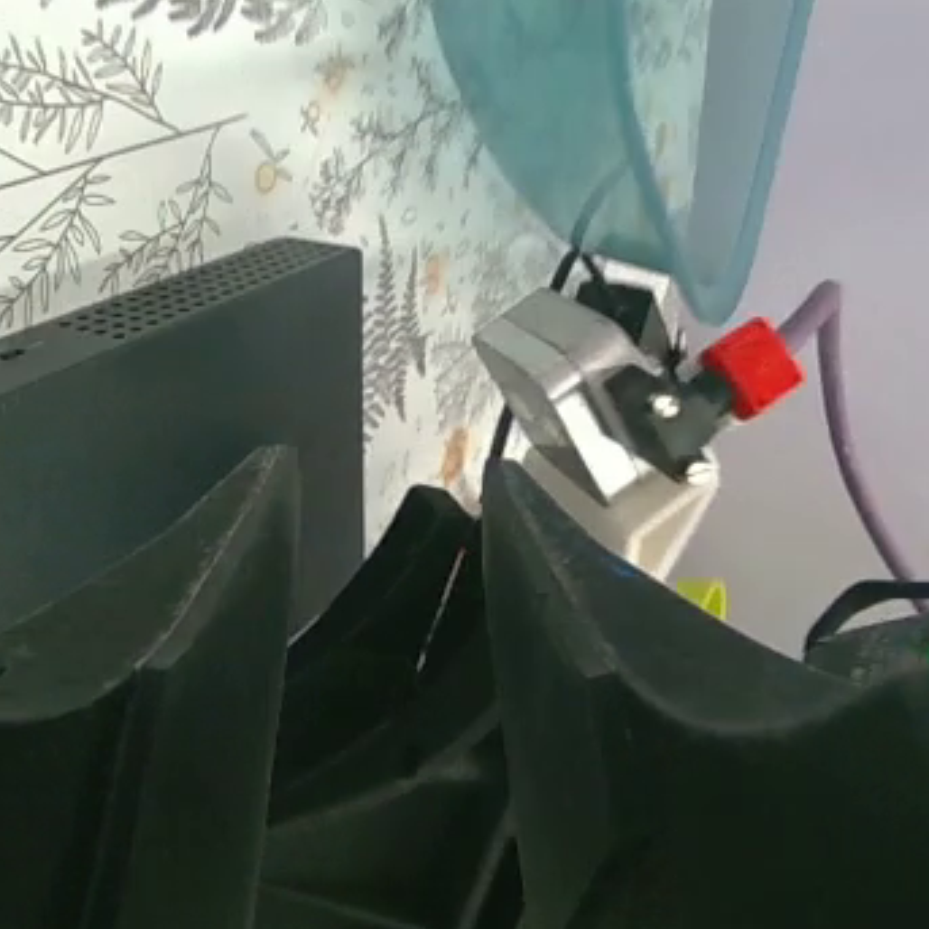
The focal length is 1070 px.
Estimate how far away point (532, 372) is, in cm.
23.2
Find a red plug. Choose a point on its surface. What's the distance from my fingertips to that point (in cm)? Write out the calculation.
Where the fingertips would meet: at (386, 477), depth ≈ 14.9 cm
Red plug: at (751, 358), depth ≈ 23.2 cm
Ahead = object depth - fingertip depth = 23.2 - 14.9 = 8.3 cm
Right of the fingertips ≈ 7.9 cm
Down from the fingertips ≈ -1.6 cm
Straight-line distance = sqrt(ahead^2 + right^2 + down^2) = sqrt(8.3^2 + 7.9^2 + (-1.6)^2) = 11.6 cm
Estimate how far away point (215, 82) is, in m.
0.26
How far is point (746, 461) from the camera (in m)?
0.73
